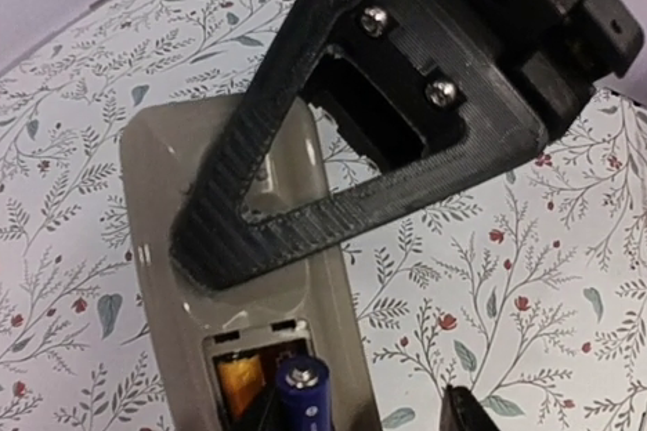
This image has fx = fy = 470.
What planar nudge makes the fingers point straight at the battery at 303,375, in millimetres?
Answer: I'd say 12 mm left and 16 mm up.
